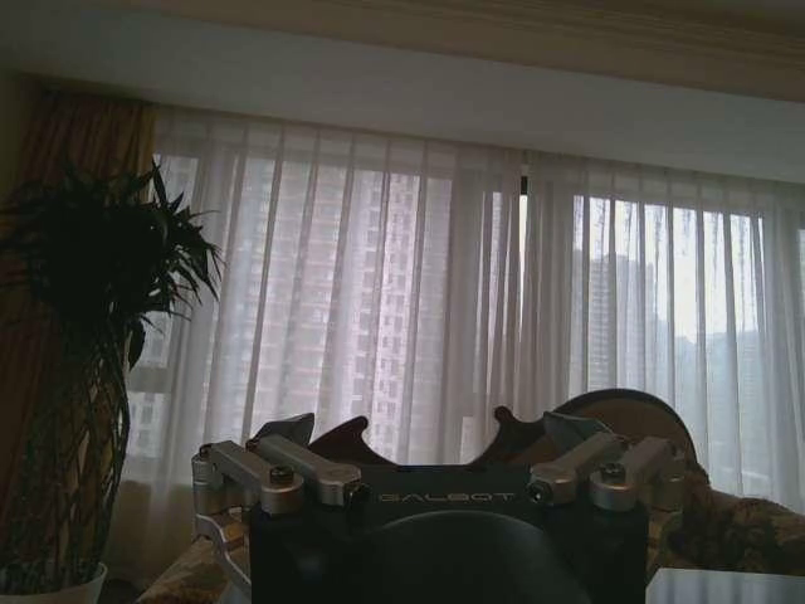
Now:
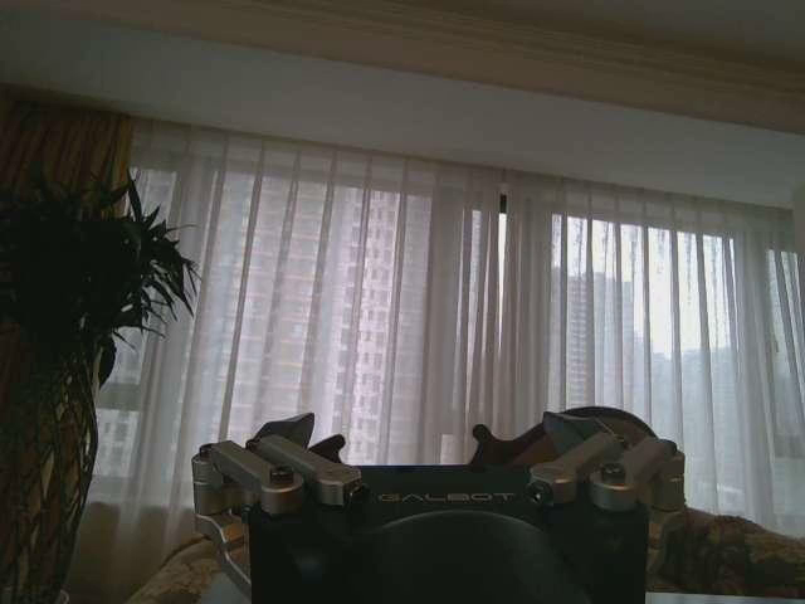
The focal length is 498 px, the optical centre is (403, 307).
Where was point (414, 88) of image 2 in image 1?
[434, 69]
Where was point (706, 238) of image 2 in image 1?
[733, 218]
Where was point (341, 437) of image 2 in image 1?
[364, 418]
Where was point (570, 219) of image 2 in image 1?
[592, 200]
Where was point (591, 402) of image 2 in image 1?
[613, 384]
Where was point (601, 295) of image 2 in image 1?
[624, 277]
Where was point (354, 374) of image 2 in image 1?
[374, 358]
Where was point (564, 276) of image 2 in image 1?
[586, 258]
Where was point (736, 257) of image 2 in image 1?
[765, 237]
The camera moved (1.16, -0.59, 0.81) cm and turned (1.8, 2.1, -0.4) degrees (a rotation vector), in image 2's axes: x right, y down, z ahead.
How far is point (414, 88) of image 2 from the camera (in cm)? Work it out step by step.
In image 1: (434, 69)
Lens distortion: small
Corrected for the turn = (434, 69) rotated by (-1.8, -2.1, 0.4) degrees = (417, 88)
Disparity in x = 417 - 414 = 3 px, too small to triangulate
Estimated depth: about 198.0 cm
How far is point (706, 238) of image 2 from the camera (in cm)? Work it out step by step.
In image 1: (733, 218)
Lens distortion: small
Corrected for the turn = (733, 218) rotated by (-1.8, -2.1, 0.4) degrees = (706, 238)
Disparity in x = 706 - 706 = 0 px, too small to triangulate
Estimated depth: about 295.7 cm
